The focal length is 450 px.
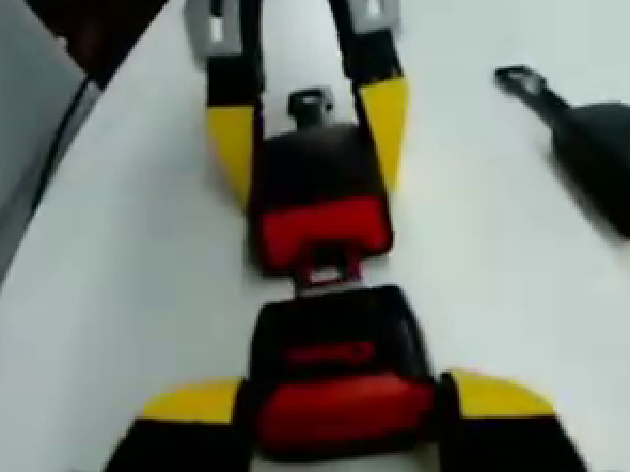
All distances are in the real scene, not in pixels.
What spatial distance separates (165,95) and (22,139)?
0.123 metres

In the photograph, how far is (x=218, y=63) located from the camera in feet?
0.599

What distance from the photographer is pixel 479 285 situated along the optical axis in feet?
0.502

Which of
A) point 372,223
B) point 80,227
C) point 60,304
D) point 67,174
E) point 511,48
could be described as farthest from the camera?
point 511,48

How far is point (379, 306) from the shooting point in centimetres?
12.9

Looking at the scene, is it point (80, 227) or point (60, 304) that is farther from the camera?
point (80, 227)

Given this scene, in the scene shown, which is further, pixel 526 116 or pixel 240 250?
pixel 526 116

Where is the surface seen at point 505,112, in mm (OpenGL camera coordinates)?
(107, 68, -230)

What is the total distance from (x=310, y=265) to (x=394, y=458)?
0.072 meters

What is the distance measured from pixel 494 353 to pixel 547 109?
0.498 ft

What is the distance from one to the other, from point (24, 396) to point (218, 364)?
0.283ft

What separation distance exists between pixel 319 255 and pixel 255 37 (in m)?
0.105

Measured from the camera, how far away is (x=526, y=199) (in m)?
0.178

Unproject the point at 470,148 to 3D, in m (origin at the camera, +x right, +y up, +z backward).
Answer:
(0.078, 0.043, -0.212)

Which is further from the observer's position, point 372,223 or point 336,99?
point 336,99

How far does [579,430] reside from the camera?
0.107m

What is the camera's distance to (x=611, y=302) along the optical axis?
13.4cm

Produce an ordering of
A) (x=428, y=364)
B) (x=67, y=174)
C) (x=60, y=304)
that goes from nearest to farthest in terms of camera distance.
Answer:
(x=428, y=364), (x=60, y=304), (x=67, y=174)

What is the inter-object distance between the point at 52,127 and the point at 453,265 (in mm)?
327

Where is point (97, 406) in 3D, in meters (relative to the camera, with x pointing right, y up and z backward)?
(-0.078, -0.064, -0.141)

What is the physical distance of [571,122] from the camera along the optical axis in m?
0.175

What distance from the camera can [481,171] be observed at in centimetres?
19.7

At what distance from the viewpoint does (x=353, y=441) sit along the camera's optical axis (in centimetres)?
10.9
